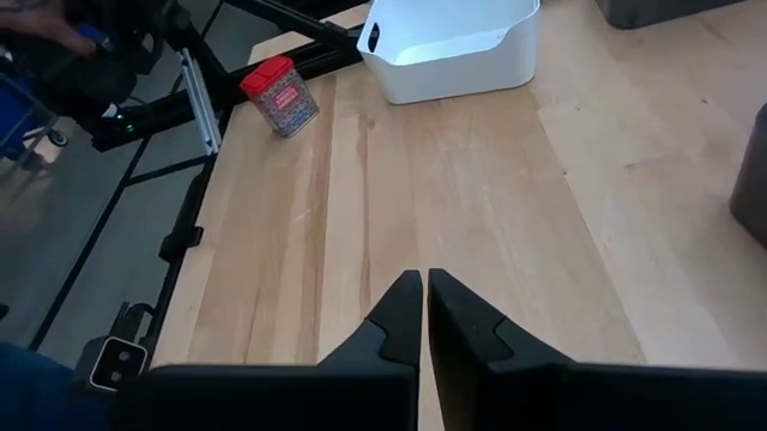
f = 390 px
Input: Can I get the width of the lone red container, in millimetres? Answer in JSON.
Output: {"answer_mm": 89}
Input: What is the direct line distance between the lone red container at (279, 96) and the black frame rails at (217, 79), in millimetres? Answer in JSON.
Output: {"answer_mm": 183}
Input: closest to cam between the black frame rails and the lone red container? Answer in JSON.
Output: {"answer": "lone red container"}
